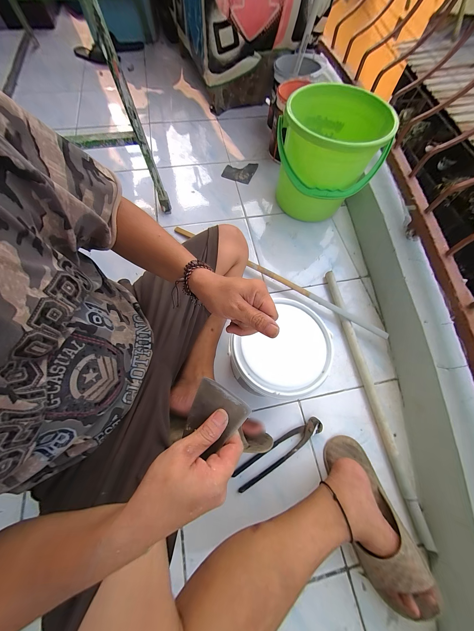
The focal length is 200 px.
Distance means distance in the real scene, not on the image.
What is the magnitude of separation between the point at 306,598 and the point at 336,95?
3.815 feet

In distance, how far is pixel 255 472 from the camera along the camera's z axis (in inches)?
16.73

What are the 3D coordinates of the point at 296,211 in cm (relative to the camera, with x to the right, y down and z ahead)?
(22.1, -38.7, 74.7)

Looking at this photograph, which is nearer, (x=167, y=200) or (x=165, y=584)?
(x=165, y=584)

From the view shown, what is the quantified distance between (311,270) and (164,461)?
0.605 meters

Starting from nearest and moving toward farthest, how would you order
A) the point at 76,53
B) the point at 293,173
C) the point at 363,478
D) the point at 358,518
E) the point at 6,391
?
the point at 6,391 < the point at 358,518 < the point at 363,478 < the point at 293,173 < the point at 76,53

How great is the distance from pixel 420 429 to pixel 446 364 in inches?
6.25

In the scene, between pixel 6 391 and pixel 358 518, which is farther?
pixel 358 518

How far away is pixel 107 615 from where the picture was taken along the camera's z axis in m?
0.229

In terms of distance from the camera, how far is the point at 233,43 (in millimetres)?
774

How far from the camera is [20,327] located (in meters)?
0.170

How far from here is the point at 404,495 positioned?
1.351 feet

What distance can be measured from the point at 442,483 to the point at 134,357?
64.0 centimetres

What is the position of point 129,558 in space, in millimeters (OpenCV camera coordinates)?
(-90, 204, 168)

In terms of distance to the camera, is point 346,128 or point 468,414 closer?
point 468,414

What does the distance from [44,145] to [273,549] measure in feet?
1.882

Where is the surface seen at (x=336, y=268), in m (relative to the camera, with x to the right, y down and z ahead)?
(0.312, -0.147, 0.626)

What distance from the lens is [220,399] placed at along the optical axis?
23.9 cm

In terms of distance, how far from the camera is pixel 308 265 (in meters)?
0.635

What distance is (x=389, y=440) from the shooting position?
1.463 feet

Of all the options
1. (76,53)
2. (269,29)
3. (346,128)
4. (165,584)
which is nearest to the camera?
(165,584)

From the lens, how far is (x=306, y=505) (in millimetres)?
346

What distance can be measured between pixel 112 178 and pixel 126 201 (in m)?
0.031
